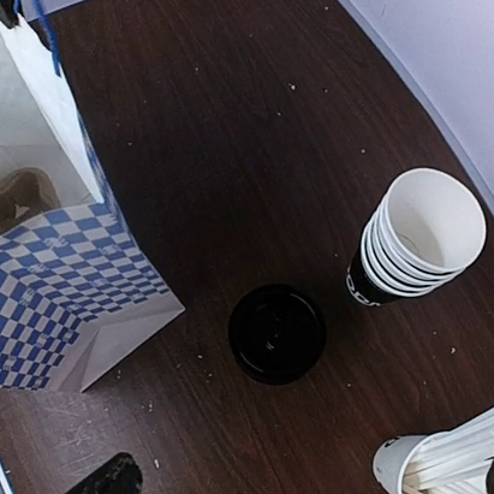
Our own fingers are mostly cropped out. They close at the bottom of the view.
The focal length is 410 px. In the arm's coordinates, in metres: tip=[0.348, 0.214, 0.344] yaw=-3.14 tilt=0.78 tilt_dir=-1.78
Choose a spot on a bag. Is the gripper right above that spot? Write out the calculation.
Bag: pixel (21, 286)
Spot straight below the gripper: (252, 424)
Gap right in the image ≈ -0.165 m
Gap up in the image ≈ 0.083 m
Image right, in the arm's axes = (cos(yaw), sin(yaw)) = (cos(-3.14), sin(-3.14)) = (-1.000, -0.002)
Image up, in the arm's axes = (-sin(yaw), cos(yaw)) = (0.002, -1.000)
Move = gap right × image right + gap up × image up = -0.165 × (-1.000, -0.002) + 0.083 × (0.002, -1.000) = (0.165, -0.083) m
New position = tip + move = (0.348, 0.214) + (0.165, -0.083) = (0.513, 0.131) m
Distance to move = √(0.165² + (-0.083)²) = 0.185 m
Lined up (within 0.02 m)? 0.185 ≥ 0.02, so no
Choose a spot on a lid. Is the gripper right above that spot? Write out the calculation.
Lid: pixel (277, 331)
Spot straight below the gripper: (252, 424)
Gap right in the image ≈ 0.020 m
Gap up in the image ≈ 0.091 m
Image right, in the arm's axes = (cos(yaw), sin(yaw)) = (cos(-3.14), sin(-3.14)) = (-1.000, -0.002)
Image up, in the arm's axes = (-sin(yaw), cos(yaw)) = (0.002, -1.000)
Move = gap right × image right + gap up × image up = 0.020 × (-1.000, -0.002) + 0.091 × (0.002, -1.000) = (-0.020, -0.091) m
New position = tip + move = (0.348, 0.214) + (-0.020, -0.091) = (0.328, 0.123) m
Distance to move = √((-0.020)² + (-0.091)²) = 0.093 m
Lined up (within 0.02 m)? 0.093 ≥ 0.02, so no
